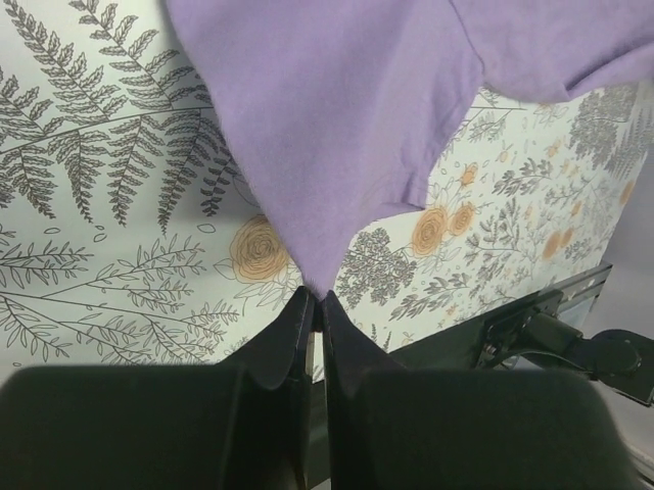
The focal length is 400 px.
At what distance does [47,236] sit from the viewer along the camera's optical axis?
0.496ft

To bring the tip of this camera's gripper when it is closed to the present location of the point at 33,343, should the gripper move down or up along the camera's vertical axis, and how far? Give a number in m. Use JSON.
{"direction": "down", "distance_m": 0.021}

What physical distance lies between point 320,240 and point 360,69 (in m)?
0.088

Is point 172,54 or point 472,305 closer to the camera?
point 172,54

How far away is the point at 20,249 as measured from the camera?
14.8 cm

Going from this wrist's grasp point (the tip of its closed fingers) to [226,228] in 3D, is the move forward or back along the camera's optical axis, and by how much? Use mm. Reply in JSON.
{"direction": "forward", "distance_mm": 48}

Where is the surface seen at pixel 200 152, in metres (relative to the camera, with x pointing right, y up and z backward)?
(-0.052, 0.042, -0.175)

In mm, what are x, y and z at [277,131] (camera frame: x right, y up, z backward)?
(-17, 50, -169)

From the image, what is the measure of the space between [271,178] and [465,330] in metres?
0.332

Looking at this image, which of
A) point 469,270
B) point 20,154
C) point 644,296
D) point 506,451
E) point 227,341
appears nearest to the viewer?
point 506,451

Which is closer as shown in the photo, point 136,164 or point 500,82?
point 136,164

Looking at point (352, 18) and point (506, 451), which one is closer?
point (506, 451)

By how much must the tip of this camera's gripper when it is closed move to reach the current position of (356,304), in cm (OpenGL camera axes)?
(2.8, -2.2, -13.7)

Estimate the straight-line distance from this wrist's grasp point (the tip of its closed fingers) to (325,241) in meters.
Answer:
0.027

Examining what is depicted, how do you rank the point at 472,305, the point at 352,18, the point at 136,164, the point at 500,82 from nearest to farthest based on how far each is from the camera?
the point at 136,164 → the point at 352,18 → the point at 500,82 → the point at 472,305

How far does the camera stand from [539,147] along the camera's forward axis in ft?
1.195

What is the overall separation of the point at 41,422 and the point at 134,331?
0.173 m

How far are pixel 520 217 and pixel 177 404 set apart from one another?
425 mm

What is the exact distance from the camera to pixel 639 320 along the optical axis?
661 millimetres

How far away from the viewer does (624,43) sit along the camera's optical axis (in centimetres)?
38.5

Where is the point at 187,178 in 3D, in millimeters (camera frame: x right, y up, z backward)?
(-58, 31, -176)

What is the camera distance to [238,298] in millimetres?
219

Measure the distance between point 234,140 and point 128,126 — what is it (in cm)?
4.1

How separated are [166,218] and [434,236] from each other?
21.0cm

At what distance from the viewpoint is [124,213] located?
0.165 m

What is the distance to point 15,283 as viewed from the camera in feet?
0.495

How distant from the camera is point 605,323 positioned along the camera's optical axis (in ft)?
2.296
